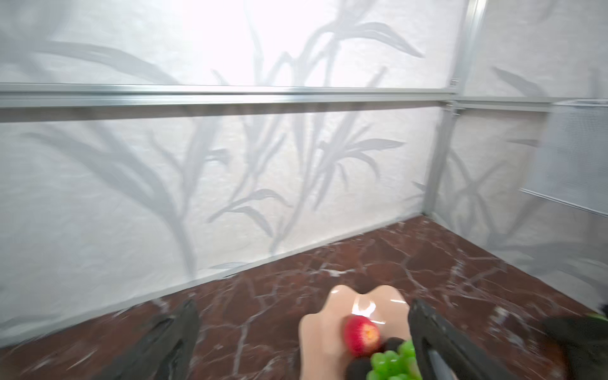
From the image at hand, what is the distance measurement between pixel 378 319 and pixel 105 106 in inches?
23.18

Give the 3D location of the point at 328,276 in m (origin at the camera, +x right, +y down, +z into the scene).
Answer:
(0.061, 0.199, 0.517)

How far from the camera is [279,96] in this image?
448mm

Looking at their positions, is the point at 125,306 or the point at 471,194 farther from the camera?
the point at 471,194

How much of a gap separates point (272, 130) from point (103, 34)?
306 mm

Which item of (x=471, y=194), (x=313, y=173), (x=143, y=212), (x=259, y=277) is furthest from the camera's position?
(x=471, y=194)

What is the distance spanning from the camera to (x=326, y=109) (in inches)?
21.05

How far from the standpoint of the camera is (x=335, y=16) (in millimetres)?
465

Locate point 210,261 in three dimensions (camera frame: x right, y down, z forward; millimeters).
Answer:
(-232, 170, 536)

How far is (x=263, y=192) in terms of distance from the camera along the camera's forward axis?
53.7 cm

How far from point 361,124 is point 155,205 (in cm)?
53.2

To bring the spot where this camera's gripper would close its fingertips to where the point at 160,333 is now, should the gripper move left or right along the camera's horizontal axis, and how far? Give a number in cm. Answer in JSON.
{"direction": "left", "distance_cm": 4.8}

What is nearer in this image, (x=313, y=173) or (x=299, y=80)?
(x=299, y=80)

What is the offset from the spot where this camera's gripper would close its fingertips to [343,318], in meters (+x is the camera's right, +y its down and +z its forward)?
(0.073, 0.167, 0.290)

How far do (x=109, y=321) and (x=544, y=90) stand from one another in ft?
3.483

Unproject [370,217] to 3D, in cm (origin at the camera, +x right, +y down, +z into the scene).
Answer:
(23.2, 9.1, 73.3)

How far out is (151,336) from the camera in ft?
0.235

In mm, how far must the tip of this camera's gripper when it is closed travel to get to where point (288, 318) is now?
380

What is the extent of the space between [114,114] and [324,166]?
44.8 cm

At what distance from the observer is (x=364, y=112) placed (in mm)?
585

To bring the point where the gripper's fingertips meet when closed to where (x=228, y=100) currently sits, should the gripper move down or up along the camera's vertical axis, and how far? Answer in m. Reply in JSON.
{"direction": "up", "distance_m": 0.210}

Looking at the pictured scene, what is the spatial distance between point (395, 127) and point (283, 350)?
0.606 m

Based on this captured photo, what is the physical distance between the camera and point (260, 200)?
54.2cm

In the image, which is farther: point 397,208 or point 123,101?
point 397,208

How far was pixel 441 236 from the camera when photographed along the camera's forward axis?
66.2 cm

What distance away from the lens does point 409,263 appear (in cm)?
55.5

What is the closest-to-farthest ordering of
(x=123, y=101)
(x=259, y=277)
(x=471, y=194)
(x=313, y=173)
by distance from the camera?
(x=123, y=101)
(x=259, y=277)
(x=313, y=173)
(x=471, y=194)
